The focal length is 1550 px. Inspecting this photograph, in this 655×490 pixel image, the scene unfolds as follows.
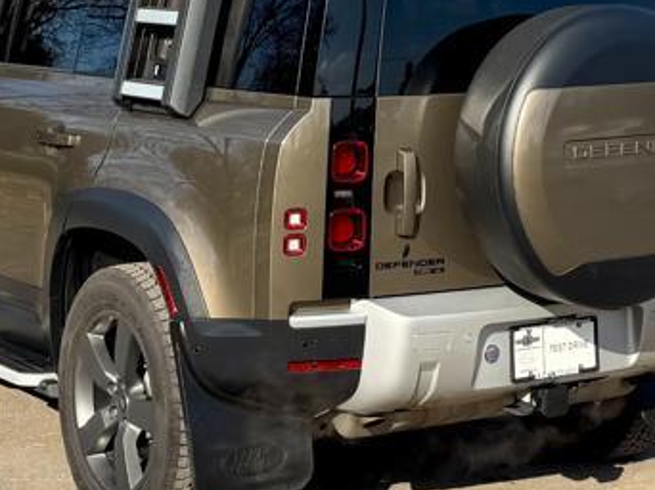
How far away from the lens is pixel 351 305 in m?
4.24

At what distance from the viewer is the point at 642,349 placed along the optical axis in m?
4.72

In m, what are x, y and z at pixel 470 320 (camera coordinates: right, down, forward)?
(0.39, 0.21, 4.34)

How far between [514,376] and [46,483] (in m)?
1.77

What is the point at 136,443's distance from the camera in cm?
483

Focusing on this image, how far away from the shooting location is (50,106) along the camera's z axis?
16.9 ft

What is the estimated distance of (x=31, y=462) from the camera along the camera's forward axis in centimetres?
554

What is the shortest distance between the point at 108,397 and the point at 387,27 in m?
1.52

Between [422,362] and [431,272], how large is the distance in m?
0.25

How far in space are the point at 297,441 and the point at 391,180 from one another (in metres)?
0.79

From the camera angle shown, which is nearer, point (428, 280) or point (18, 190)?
point (428, 280)

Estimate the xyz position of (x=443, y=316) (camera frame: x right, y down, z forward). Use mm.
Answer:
(318, 197, 4307)

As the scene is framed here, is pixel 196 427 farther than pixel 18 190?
No

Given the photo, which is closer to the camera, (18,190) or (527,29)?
(527,29)

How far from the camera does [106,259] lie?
4.94 meters

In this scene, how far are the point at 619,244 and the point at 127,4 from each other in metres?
1.78

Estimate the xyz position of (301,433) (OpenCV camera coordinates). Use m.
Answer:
(-0.07, 0.53, 4.41)

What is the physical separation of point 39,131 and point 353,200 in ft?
4.65

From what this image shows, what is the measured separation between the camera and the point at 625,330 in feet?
15.3

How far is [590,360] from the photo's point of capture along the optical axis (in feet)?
15.1

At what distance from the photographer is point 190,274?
4332mm
